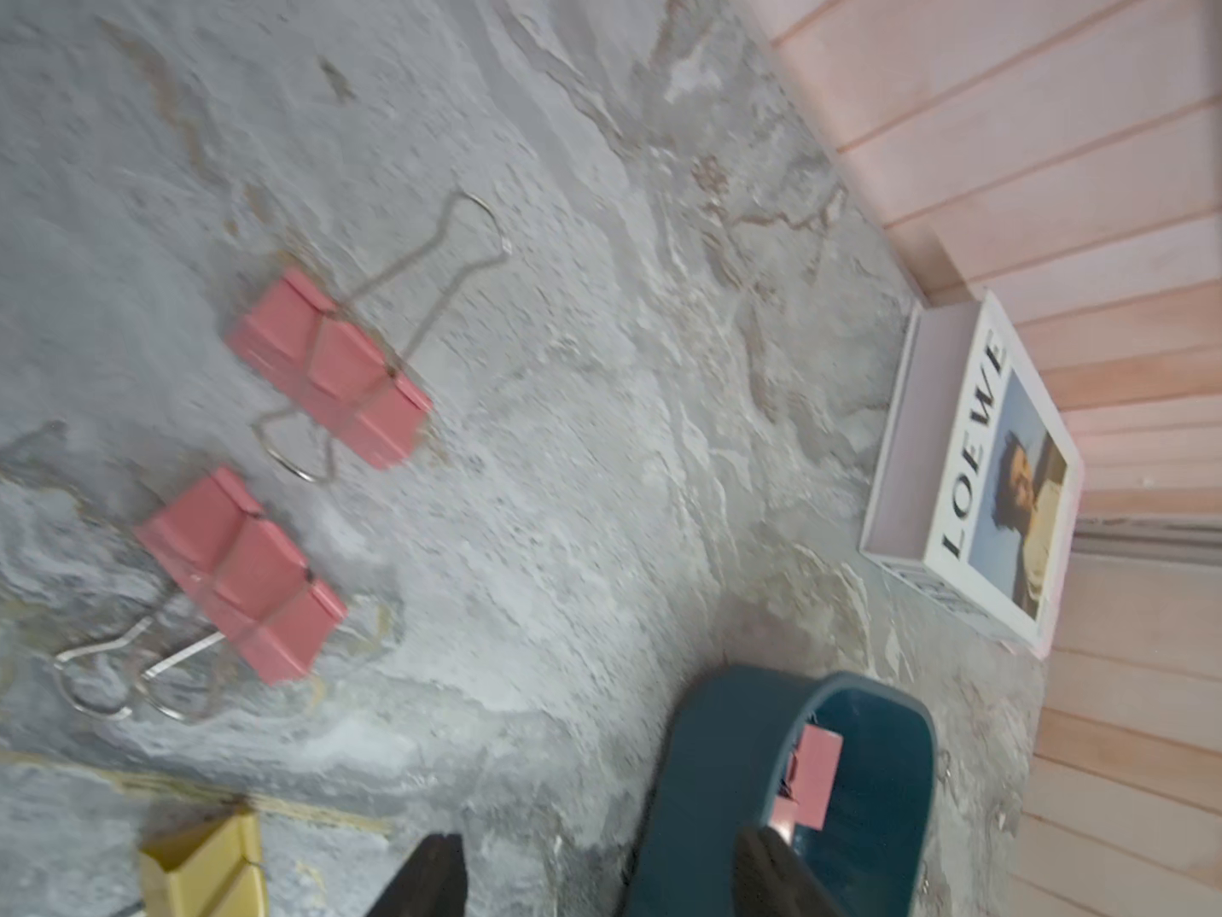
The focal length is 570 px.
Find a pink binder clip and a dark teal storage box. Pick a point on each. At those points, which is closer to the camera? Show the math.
Pink binder clip: pixel (235, 563), depth ≈ 14.3 cm
Dark teal storage box: pixel (747, 709), depth ≈ 23.7 cm
Comparison: 14.3 < 23.7
Answer: pink binder clip
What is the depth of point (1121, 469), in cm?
58.3
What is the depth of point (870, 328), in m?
0.354
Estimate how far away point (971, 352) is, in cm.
34.9
